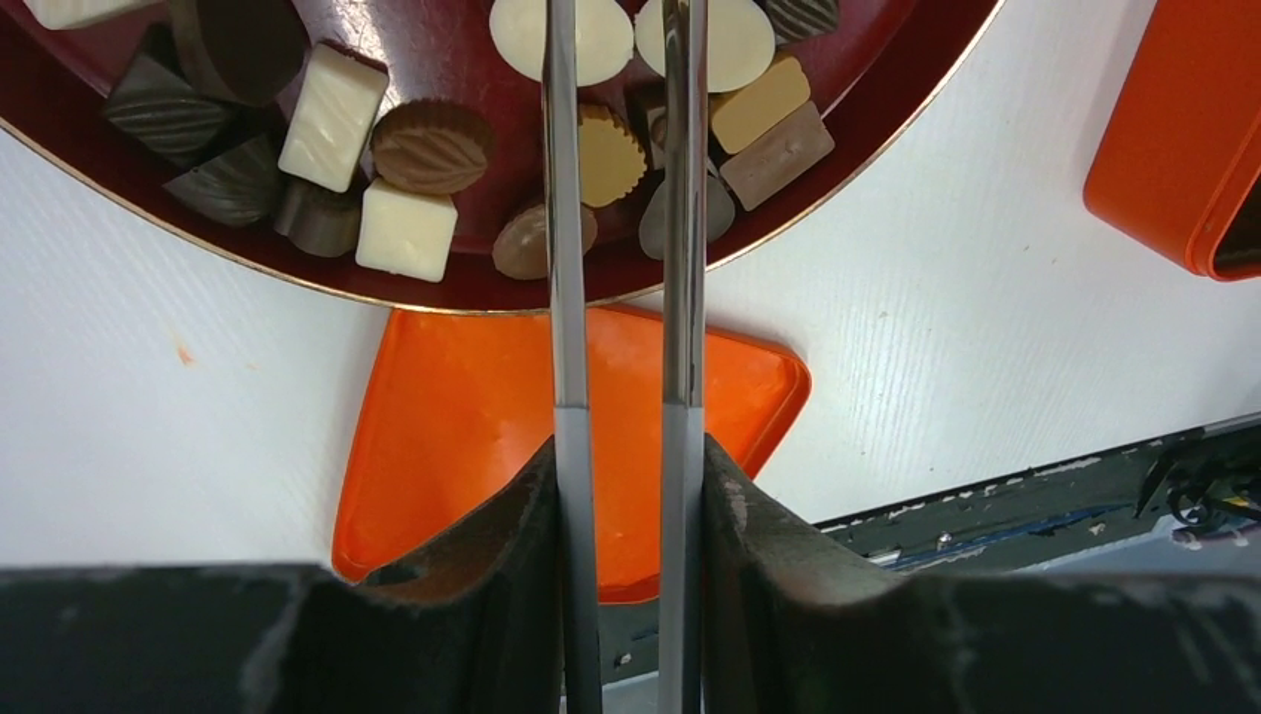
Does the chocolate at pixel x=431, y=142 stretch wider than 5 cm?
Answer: No.
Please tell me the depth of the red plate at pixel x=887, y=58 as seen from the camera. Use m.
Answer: The red plate at pixel x=887, y=58 is at a depth of 0.209 m.
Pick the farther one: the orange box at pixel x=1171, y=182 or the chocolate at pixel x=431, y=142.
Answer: Ranking the orange box at pixel x=1171, y=182 and the chocolate at pixel x=431, y=142 by depth, the farther comes out as the orange box.
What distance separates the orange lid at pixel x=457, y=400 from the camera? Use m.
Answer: The orange lid at pixel x=457, y=400 lies at roughly 0.265 m from the camera.
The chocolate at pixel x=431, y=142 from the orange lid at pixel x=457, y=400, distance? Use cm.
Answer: In the real scene, the chocolate at pixel x=431, y=142 and the orange lid at pixel x=457, y=400 are separated by 11.3 cm, point to point.
